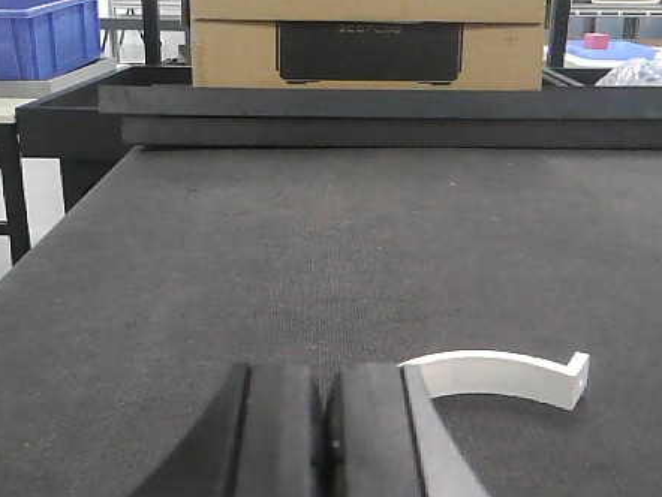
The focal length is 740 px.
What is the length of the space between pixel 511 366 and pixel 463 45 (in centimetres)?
61.9

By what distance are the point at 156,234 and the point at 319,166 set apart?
273mm

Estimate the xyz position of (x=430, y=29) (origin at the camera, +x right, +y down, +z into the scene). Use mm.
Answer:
(128, -282, 939)

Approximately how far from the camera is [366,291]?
562mm

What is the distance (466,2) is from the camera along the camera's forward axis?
92.8 cm

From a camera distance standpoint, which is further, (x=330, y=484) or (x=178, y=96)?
(x=178, y=96)

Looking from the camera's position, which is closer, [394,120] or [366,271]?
[366,271]

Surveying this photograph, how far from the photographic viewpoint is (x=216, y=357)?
1.540 ft

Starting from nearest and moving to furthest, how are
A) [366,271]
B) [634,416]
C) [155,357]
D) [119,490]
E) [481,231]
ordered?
1. [119,490]
2. [634,416]
3. [155,357]
4. [366,271]
5. [481,231]

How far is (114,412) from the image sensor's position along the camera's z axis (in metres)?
0.414

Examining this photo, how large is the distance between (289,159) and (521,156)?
291 millimetres

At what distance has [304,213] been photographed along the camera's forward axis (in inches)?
28.45

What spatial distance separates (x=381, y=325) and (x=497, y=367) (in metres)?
0.103

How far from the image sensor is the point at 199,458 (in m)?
0.088

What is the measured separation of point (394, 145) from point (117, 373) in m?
0.597

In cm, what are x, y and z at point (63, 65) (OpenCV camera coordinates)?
(-57.9, -39.8, 157.2)

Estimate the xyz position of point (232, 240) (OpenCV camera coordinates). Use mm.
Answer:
(-87, -7, 656)

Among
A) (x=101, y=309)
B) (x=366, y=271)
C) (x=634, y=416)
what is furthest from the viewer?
(x=366, y=271)

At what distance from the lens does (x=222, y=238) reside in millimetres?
659

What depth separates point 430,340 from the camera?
49.4cm

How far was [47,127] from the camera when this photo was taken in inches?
51.52

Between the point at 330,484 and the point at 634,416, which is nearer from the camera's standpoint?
the point at 330,484

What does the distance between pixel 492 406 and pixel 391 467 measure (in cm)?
35.3
